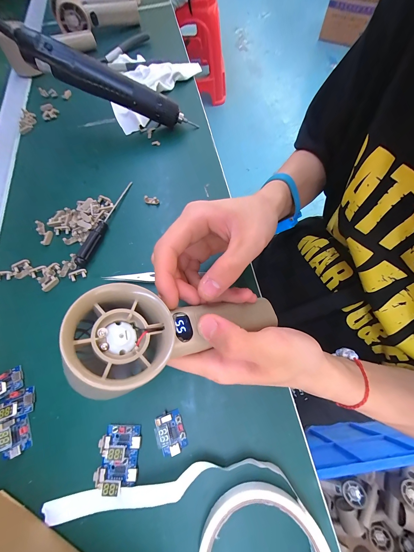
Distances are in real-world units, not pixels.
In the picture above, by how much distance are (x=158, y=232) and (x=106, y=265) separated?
0.07 metres

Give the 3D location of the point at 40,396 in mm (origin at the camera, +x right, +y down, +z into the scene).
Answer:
(-157, 113, 209)

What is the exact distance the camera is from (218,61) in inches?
50.05

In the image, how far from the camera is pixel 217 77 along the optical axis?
4.299ft

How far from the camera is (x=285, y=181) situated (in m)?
0.25

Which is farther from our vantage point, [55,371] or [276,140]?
[276,140]

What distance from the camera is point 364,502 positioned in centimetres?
60.2

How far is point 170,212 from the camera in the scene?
0.29 m

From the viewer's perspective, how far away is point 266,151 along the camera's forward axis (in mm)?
1289

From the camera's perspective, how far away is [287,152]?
1274 mm

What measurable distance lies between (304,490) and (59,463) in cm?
20.3

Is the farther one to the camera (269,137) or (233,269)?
(269,137)

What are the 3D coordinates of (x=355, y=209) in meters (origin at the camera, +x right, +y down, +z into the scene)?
(0.150, -0.067, 0.223)

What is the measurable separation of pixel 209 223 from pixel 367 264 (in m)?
0.18

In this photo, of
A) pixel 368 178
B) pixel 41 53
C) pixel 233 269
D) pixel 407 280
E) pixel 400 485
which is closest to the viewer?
pixel 233 269

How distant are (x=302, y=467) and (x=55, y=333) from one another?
263 millimetres

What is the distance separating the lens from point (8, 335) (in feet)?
0.76

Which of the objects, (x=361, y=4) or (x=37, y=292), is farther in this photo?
(x=361, y=4)

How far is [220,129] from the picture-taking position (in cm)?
124.2

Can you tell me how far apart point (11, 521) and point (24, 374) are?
10.5 cm

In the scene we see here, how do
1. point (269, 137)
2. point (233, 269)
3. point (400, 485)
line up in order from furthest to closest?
point (269, 137), point (400, 485), point (233, 269)

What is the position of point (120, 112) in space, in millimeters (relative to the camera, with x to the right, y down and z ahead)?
(-139, -262, 356)

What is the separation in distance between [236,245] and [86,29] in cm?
59.5
